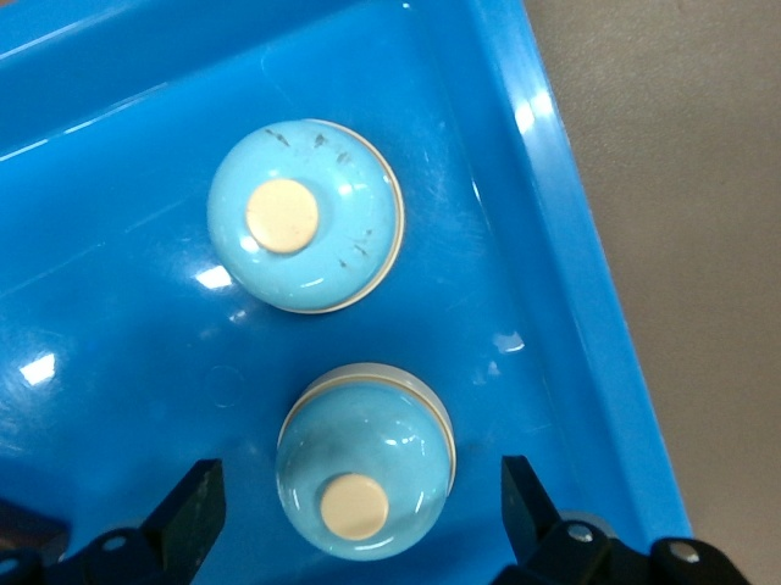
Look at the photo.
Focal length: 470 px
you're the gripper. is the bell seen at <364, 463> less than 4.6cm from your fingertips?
yep

